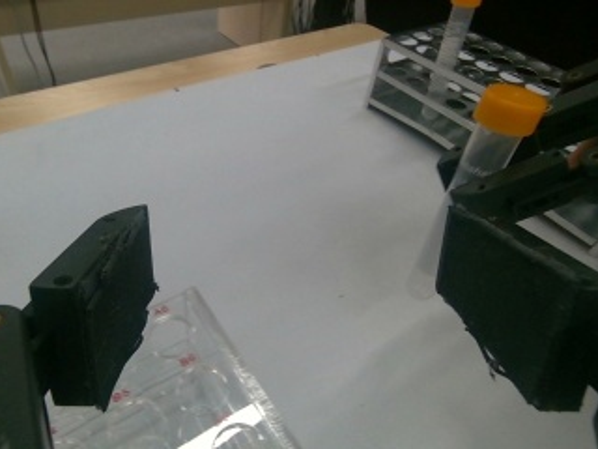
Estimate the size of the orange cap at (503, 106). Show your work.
Real size ≈ 2.1 cm
Edges: (482, 96), (537, 123)
Apparent size = √((537 − 482)² + (123 − 96)²) = 61 px
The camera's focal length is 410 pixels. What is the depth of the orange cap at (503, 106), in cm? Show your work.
Depth = focal length × real size ÷ apparent size = 410 × 2.1 ÷ 61 = 14.1 cm
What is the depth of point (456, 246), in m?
0.096
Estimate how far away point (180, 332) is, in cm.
15.6
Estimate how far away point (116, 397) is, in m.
0.138
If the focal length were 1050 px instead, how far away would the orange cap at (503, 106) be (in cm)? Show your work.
Depth = focal length × real size ÷ apparent size = 1050 × 2.1 ÷ 61 = 36.1 cm
